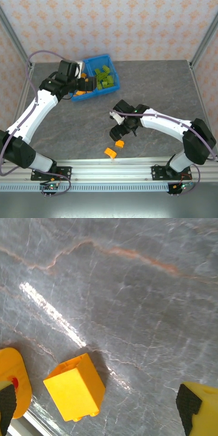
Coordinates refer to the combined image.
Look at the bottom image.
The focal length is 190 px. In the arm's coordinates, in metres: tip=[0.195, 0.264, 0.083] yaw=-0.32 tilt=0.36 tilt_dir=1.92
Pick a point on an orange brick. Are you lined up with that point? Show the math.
Orange brick: pixel (75, 387)
Spot straight below the gripper: (114, 347)
Gap right in the picture ≈ -0.026 m
Gap up in the picture ≈ -0.023 m
Picture right, in the arm's axes = (cos(yaw), sin(yaw)) = (cos(-0.32), sin(-0.32)) = (0.949, -0.315)
Picture up, in the arm's axes = (-sin(yaw), cos(yaw)) = (0.315, 0.949)
Move = gap right × picture right + gap up × picture up = -0.026 × (0.949, -0.315) + (-0.023) × (0.315, 0.949) = (-0.032, -0.014) m
Target = tip + move = (0.195, 0.264) + (-0.032, -0.014) = (0.163, 0.250) m
Distance to move = √((-0.032)² + (-0.014)²) = 0.035 m
Lined up (within 0.02 m)? 0.035 ≥ 0.02, so no
